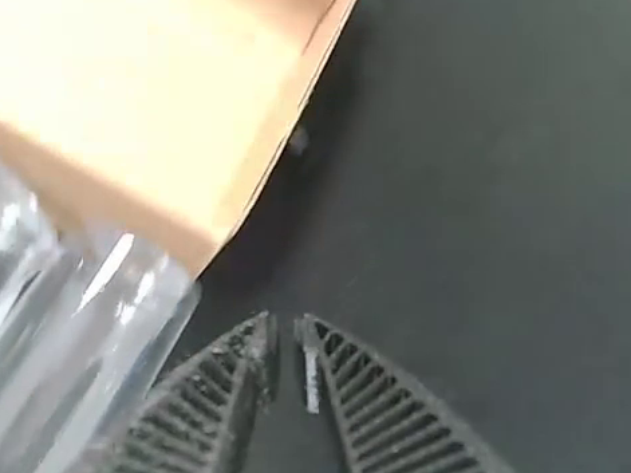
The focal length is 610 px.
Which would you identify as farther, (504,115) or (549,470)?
(504,115)

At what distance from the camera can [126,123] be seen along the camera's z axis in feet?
0.691

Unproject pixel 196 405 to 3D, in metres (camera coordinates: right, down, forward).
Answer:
(-0.020, 0.028, 0.100)

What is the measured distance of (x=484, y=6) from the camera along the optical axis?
1.032 ft

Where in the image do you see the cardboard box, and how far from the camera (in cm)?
(113, 75), 21.5 cm

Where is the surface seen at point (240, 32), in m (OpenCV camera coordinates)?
(-0.030, -0.080, 0.243)

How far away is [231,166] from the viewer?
0.221 metres

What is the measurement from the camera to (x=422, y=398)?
9.9 centimetres

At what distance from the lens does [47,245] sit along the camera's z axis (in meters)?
0.170

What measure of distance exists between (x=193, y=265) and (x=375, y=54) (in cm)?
14.4

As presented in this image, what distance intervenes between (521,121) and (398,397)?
23.0 cm

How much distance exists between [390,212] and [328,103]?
52 millimetres

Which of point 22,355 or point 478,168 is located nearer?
point 22,355

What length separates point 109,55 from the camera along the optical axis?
21.7 cm

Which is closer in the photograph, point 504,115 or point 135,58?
point 135,58

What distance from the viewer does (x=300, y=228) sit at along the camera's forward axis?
0.228m

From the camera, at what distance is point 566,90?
32.1cm

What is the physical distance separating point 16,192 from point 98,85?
5.9cm
